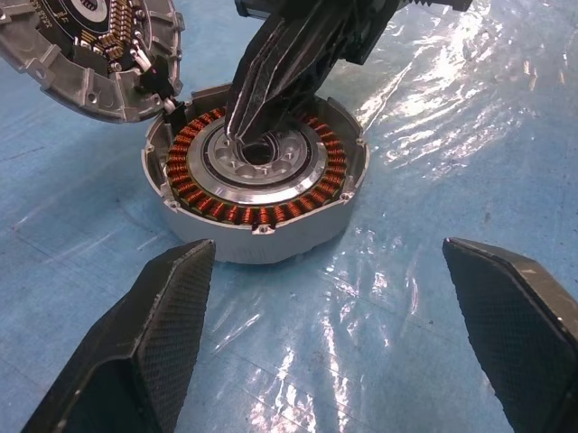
more distant of the surface at (203, 381) / the surface at (377, 251): surface at (377, 251)
distance from camera to the surface at (10, 29) (inches): 4.0
depth of the surface at (105, 159) (inches): 7.3
the surface at (106, 96) range from camera (inches): 5.1
the surface at (17, 243) vs the surface at (313, 417) depth delta (inches): 1.5
the surface at (203, 381) → the surface at (17, 243) length (inches): 4.1
